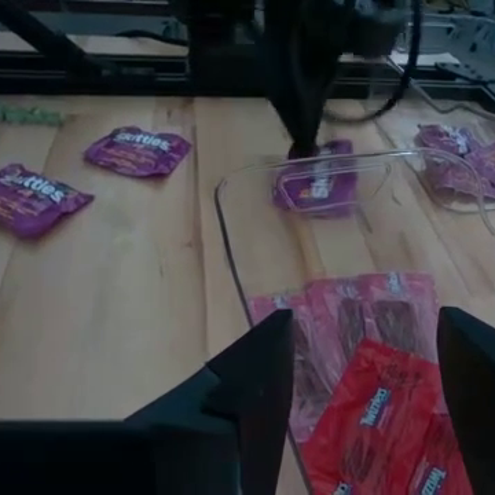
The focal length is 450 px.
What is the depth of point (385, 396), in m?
0.257
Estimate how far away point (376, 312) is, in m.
0.310
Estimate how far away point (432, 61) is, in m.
0.670
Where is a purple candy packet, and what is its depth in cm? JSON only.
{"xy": [314, 190], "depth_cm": 42.5}
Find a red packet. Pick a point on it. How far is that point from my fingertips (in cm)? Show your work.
Where the fingertips would meet: at (356, 327), depth ≈ 10.9 cm
Red packet: at (362, 448), depth ≈ 23.6 cm
Forward = object depth - fingertip depth = 23.6 - 10.9 = 12.7 cm
Right of the fingertips ≈ 1.6 cm
Down from the fingertips ≈ 8.6 cm
Distance = √(forward² + right² + down²) = √(12.7² + 1.6² + 8.6²) = 15.4 cm
